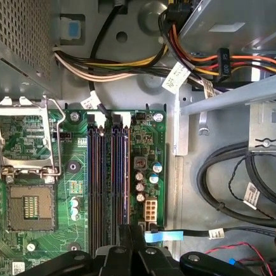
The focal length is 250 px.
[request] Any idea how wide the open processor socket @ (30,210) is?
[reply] Roughly 4.1 cm.
